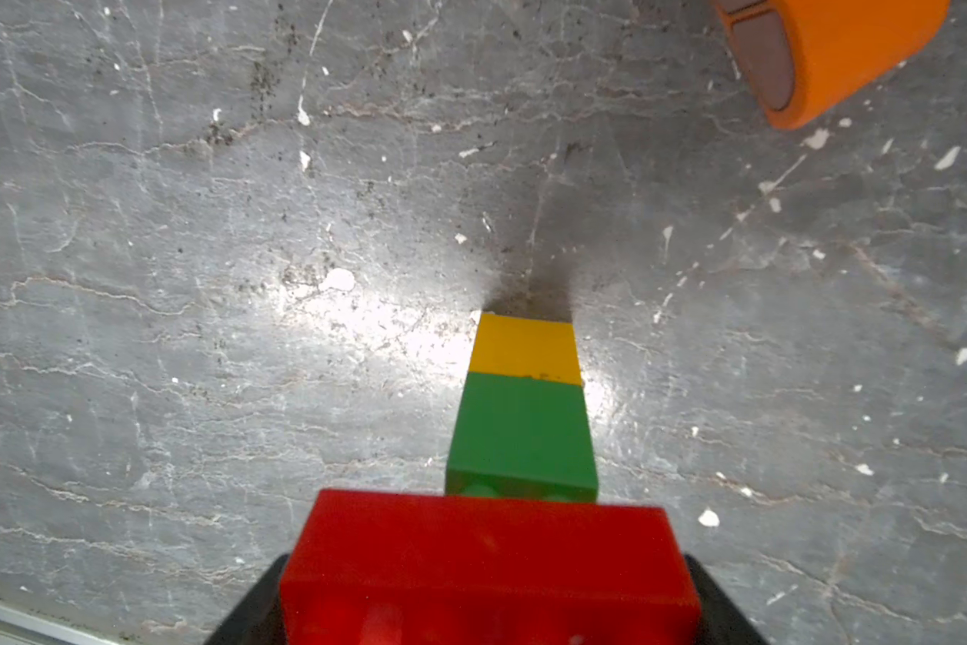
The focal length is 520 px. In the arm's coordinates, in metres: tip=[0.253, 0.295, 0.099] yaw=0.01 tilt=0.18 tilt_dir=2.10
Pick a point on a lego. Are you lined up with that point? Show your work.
Lego: at (479, 618)
Going straight down, the gripper lands at: (493, 580)
Error right in the picture: about 0.000 m
Error up in the picture: about 0.009 m, ignoring height (the point only appears below the landing spot because of the viewpoint)
Picture right, in the arm's axes = (cos(yaw), sin(yaw)) = (cos(0.01), sin(0.01)) = (1.000, 0.010)
Picture up, in the arm's axes = (-sin(yaw), cos(yaw)) = (-0.010, 1.000)
Move = error right * picture right + error up * picture up = 0.000 * (1.000, 0.010) + 0.009 * (-0.010, 1.000) = (0.000, 0.009) m
Goal = tip + move = (0.253, 0.295) + (0.000, 0.009) = (0.253, 0.304) m
Distance to move = sqrt(0.000^2 + 0.009^2) = 0.009 m
Lined up (within 0.02 m)? 0.009 < 0.02, so yes
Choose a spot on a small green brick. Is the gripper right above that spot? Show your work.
Small green brick: at (520, 445)
Going straight down, the gripper lands at: (493, 580)
Error right in the picture: about 0.004 m
Error up in the picture: about 0.012 m
Picture right, in the arm's axes = (cos(yaw), sin(yaw)) = (cos(0.01), sin(0.01)) = (1.000, 0.010)
Picture up, in the arm's axes = (-sin(yaw), cos(yaw)) = (-0.010, 1.000)
Move = error right * picture right + error up * picture up = 0.004 * (1.000, 0.010) + 0.012 * (-0.010, 1.000) = (0.004, 0.012) m
Goal = tip + move = (0.253, 0.295) + (0.004, 0.012) = (0.257, 0.307) m
Distance to move = sqrt(0.004^2 + 0.012^2) = 0.013 m
Lined up (within 0.02 m)? 0.013 < 0.02, so yes
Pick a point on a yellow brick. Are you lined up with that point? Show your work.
Yellow brick: at (525, 349)
Going straight down, the gripper lands at: (493, 580)
Error right in the picture: about 0.004 m
Error up in the picture: about 0.015 m
Picture right, in the arm's axes = (cos(yaw), sin(yaw)) = (cos(0.01), sin(0.01)) = (1.000, 0.010)
Picture up, in the arm's axes = (-sin(yaw), cos(yaw)) = (-0.010, 1.000)
Move = error right * picture right + error up * picture up = 0.004 * (1.000, 0.010) + 0.015 * (-0.010, 1.000) = (0.004, 0.015) m
Goal = tip + move = (0.253, 0.295) + (0.004, 0.015) = (0.257, 0.310) m
Distance to move = sqrt(0.004^2 + 0.015^2) = 0.016 m
Lined up (within 0.02 m)? 0.016 < 0.02, so yes
